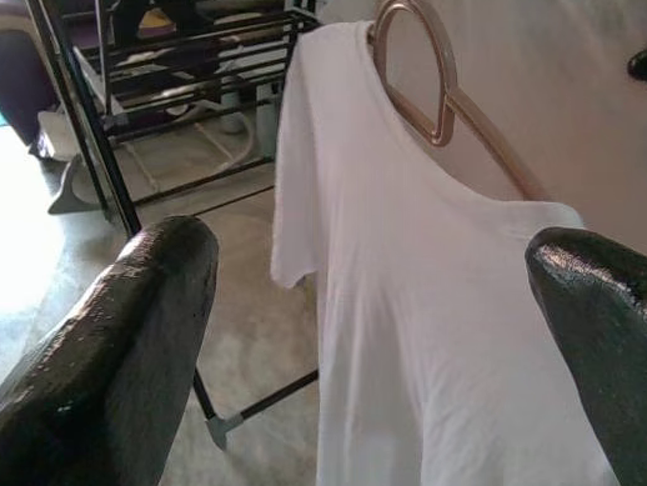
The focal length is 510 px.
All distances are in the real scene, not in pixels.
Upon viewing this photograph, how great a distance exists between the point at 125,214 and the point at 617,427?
2.493 feet

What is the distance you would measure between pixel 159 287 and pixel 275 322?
1042 millimetres

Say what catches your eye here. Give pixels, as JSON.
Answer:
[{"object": "white T-shirt", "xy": [444, 335]}, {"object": "pink hanger", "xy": [425, 73]}]

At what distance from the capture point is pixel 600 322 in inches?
3.04

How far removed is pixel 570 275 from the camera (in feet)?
0.285

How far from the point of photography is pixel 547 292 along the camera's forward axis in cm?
9.4

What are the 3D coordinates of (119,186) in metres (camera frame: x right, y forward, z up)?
(-0.295, 0.745, 0.082)

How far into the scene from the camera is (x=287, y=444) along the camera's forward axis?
0.892 m

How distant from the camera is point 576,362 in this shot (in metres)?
0.082

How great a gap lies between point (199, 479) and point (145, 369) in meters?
0.890

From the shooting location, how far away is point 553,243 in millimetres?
91

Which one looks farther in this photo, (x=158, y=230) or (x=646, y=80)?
(x=646, y=80)

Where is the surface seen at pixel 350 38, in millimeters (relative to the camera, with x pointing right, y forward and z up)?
(18, 324, 134)

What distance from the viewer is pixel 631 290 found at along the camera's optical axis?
0.071 meters

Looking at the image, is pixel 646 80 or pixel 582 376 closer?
pixel 582 376

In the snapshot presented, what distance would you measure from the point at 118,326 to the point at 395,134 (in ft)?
0.857

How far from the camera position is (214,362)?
1030 millimetres

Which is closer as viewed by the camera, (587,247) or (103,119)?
(587,247)
